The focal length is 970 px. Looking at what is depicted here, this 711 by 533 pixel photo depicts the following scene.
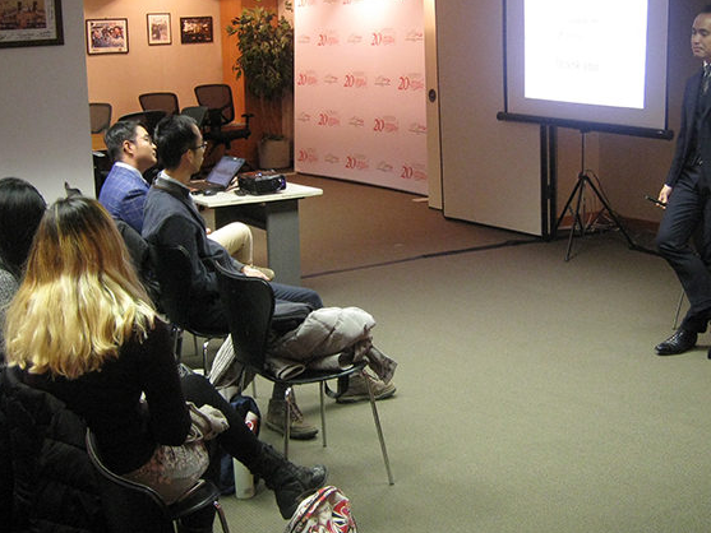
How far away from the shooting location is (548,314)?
5.72 meters

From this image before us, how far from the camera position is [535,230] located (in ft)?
25.5

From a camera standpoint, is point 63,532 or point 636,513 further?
point 636,513

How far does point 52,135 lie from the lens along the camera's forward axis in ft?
20.1

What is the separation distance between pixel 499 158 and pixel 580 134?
709mm

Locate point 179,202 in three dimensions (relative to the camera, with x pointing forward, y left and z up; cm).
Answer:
(401, 72, 27)

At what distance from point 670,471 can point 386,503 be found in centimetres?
109

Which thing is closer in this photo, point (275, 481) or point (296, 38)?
point (275, 481)

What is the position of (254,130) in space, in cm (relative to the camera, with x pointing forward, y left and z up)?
(1335, 138, 187)

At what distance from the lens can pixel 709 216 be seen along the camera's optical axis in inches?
190

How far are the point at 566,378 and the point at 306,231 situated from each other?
168 inches

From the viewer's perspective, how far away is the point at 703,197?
4.87 m

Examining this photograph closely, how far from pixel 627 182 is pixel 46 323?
6.49 m

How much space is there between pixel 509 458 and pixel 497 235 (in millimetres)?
4357

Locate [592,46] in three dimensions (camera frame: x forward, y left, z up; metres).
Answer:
(6.80, -1.70, 1.57)

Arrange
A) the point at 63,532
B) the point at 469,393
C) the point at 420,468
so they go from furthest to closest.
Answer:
1. the point at 469,393
2. the point at 420,468
3. the point at 63,532

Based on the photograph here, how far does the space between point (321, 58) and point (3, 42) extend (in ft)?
20.9

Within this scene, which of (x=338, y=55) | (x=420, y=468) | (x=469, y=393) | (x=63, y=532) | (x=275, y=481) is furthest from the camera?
(x=338, y=55)

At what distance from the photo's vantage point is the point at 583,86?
6.99 meters

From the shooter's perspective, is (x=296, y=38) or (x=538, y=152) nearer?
(x=538, y=152)

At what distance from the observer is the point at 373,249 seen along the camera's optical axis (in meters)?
7.72

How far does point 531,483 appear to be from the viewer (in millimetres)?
3578

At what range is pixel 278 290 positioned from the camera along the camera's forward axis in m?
4.24
